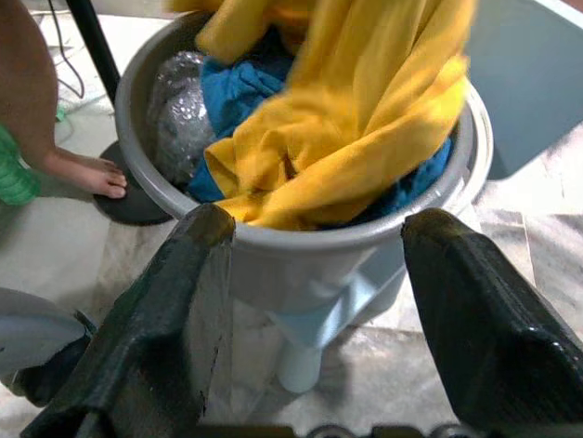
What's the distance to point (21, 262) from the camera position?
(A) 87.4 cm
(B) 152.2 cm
A
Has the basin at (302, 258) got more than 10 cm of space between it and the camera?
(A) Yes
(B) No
A
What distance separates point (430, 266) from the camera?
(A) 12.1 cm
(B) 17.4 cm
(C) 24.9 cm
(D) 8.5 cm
D
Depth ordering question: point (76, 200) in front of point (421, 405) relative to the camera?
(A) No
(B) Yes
A
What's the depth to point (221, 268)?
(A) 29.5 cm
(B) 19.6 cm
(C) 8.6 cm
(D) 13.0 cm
C
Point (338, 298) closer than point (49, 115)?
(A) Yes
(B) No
A
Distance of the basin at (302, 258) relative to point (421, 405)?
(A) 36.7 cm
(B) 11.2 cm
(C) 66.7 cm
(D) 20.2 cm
C
